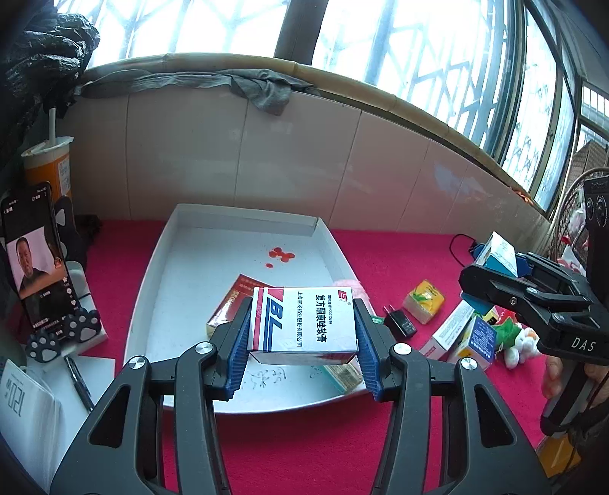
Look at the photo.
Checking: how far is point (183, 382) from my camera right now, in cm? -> 5.9 cm.
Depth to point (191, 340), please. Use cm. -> 21.0 cm.
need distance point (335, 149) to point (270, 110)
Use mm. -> 145 mm.
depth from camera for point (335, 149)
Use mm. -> 394 mm.
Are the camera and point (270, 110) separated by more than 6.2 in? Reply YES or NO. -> YES.
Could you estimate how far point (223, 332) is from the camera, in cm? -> 8.9 cm.
